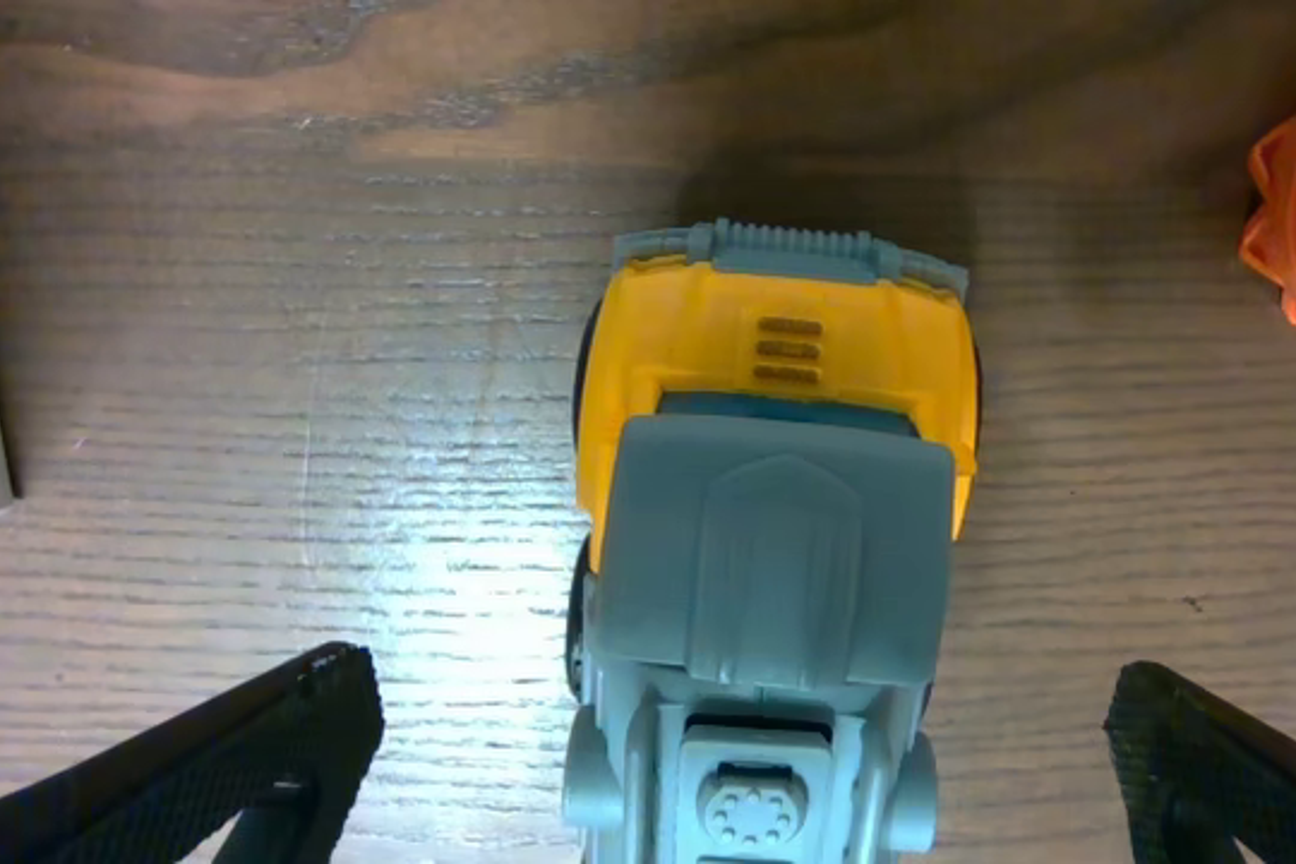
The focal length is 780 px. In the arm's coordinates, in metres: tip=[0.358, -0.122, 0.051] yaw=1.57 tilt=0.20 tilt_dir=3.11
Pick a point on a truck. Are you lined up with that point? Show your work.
Truck: at (769, 457)
Where the gripper would land: (735, 714)
Gap right in the image ≈ 0.004 m
Gap up in the image ≈ 0.033 m
Image right, in the arm's axes = (cos(yaw), sin(yaw)) = (cos(1.57), sin(1.57)) = (0.001, 1.000)
Image up, in the arm's axes = (-sin(yaw), cos(yaw)) = (-1.000, 0.001)
Move = gap right × image right + gap up × image up = 0.004 × (0.001, 1.000) + 0.033 × (-1.000, 0.001) = (-0.033, 0.004) m
Target = tip + move = (0.358, -0.122) + (-0.033, 0.004) = (0.325, -0.118) m
Length of the move = √((-0.033)² + 0.004²) = 0.033 m
Lined up (within 0.02 m)? 0.033 ≥ 0.02, so no
